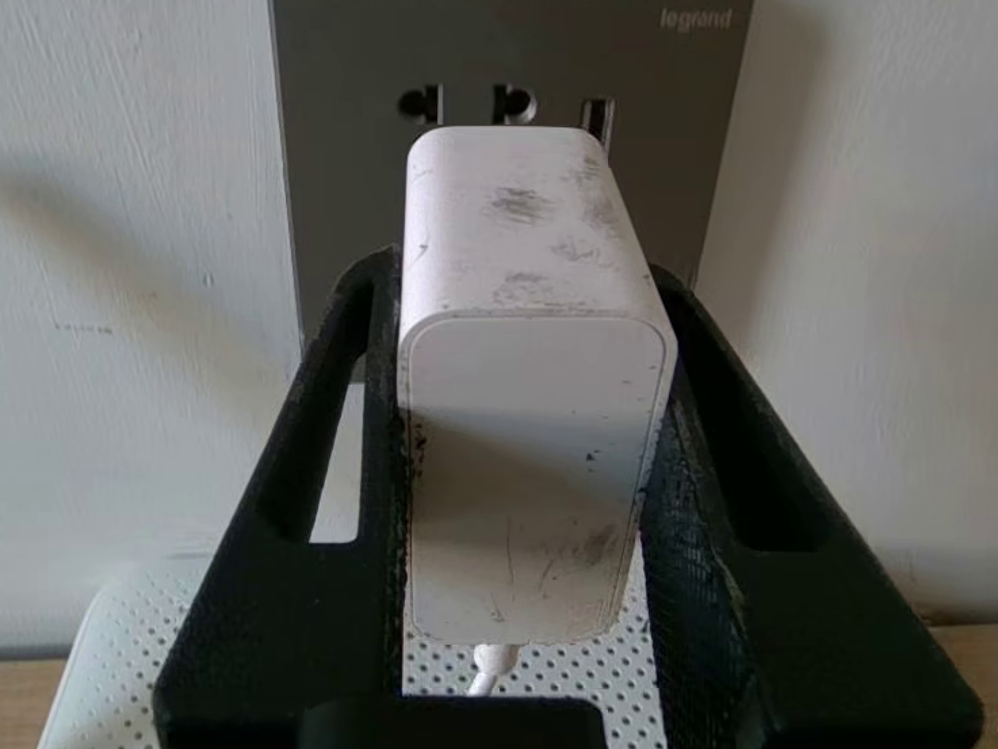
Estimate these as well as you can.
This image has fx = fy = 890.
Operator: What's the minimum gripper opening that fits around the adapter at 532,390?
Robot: 2.9 cm
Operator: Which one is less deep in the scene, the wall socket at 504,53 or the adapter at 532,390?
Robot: The adapter
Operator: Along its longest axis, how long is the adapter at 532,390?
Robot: 7.1 cm
